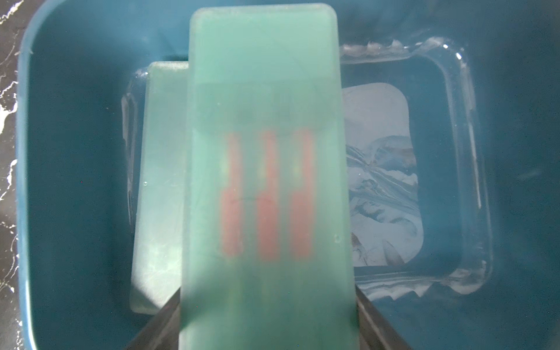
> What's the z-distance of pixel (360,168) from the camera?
15.5cm.
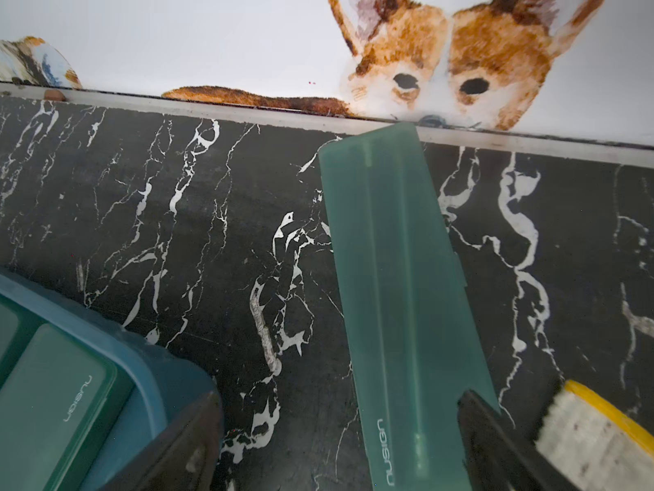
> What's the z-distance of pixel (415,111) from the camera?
22.0cm.
